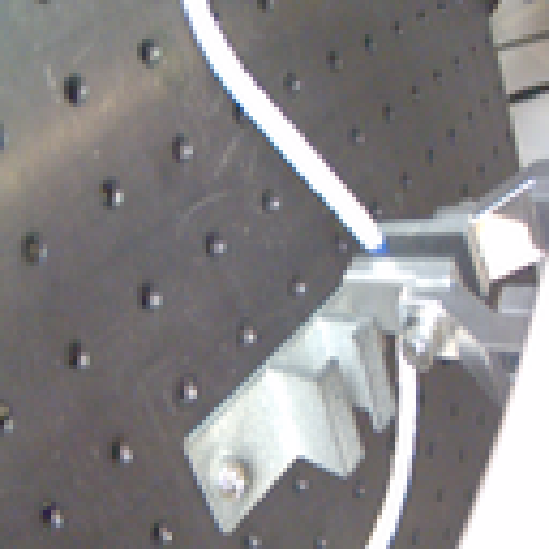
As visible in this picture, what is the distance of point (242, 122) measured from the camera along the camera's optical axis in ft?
0.475

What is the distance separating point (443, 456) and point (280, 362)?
0.122m

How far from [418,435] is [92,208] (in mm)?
165

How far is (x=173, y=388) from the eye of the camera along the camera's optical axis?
130 mm

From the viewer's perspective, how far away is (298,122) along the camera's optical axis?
6.25 inches

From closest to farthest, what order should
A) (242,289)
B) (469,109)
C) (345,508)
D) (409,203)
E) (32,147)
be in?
1. (32,147)
2. (242,289)
3. (345,508)
4. (409,203)
5. (469,109)

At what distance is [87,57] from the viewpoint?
11.4 cm

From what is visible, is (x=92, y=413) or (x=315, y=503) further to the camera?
(x=315, y=503)

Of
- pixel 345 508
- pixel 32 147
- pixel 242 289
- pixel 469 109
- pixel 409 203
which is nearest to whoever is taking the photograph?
pixel 32 147

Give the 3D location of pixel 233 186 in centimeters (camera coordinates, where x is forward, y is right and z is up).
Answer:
(14.3, -1.2, 2.1)

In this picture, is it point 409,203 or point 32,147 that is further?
point 409,203

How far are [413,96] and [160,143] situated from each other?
0.133 m

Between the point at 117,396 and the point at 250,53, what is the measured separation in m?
0.094

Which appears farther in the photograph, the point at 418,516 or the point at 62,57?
the point at 418,516

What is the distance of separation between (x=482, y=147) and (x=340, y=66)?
0.121 meters

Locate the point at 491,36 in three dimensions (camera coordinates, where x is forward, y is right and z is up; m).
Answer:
(0.259, 0.145, 0.117)

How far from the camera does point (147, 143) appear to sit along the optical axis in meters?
0.125

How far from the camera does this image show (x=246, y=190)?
0.146 metres

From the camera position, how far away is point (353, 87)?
176 millimetres

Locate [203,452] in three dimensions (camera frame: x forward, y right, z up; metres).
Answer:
(0.133, -0.021, -0.041)

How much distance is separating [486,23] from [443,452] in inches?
7.99

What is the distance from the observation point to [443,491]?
22.0 centimetres

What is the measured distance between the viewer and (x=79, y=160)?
0.113 m
